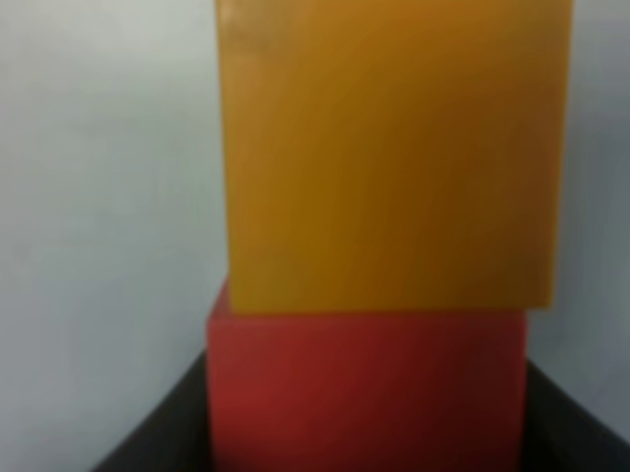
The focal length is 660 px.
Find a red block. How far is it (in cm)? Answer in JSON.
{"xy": [382, 391], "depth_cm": 9.3}
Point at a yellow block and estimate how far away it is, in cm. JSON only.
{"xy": [394, 105], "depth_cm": 8.5}
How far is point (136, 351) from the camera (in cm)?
13.2
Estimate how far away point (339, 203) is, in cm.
8.8
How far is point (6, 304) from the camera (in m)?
0.13
